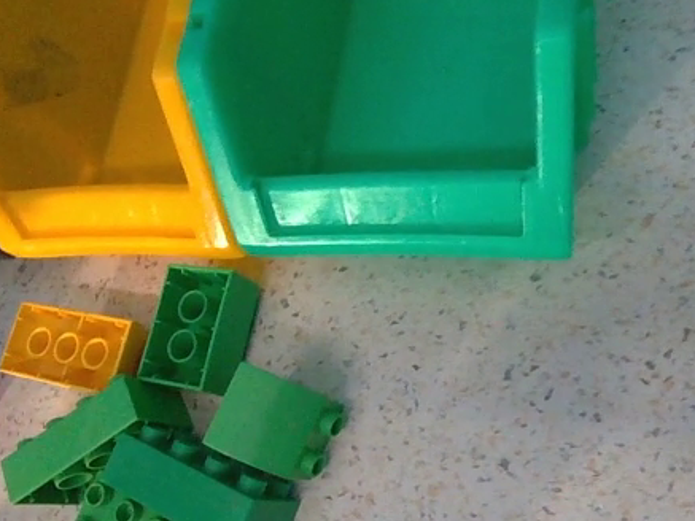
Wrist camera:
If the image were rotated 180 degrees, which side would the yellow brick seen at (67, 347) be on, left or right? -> right
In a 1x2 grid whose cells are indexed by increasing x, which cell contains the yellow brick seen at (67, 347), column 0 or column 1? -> column 0
